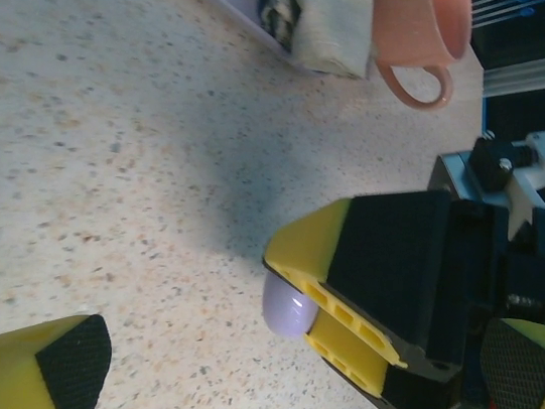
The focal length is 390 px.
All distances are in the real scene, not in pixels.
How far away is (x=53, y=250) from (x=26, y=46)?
0.075m

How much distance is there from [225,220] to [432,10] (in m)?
0.193

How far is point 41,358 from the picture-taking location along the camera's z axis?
0.247 ft

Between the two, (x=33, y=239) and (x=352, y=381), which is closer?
(x=33, y=239)

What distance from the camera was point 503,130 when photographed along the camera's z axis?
28.23 inches

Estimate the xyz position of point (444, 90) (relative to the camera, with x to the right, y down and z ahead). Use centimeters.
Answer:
(13.5, -9.0, 29.9)

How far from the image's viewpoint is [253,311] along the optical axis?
9.12 inches

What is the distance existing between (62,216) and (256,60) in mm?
141

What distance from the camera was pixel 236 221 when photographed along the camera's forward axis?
0.221m

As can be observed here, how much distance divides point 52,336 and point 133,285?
95 mm

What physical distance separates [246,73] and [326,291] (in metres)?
0.147

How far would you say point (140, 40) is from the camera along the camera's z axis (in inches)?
6.95

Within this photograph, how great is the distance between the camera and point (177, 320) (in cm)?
19.2

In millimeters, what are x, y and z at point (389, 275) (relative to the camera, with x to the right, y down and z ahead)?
(38, 23, 125)

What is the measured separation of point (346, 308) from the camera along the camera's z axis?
0.422 feet

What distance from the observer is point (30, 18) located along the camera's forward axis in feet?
0.471

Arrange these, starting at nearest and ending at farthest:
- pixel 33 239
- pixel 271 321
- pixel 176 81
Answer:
pixel 33 239, pixel 271 321, pixel 176 81

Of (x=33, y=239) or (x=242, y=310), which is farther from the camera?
(x=242, y=310)

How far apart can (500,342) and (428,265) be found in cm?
4.0

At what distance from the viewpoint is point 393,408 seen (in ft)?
0.558

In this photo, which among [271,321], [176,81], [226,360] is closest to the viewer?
[271,321]

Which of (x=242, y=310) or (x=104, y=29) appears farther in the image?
(x=242, y=310)

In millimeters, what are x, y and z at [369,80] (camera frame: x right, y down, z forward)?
(87, -112, 345)
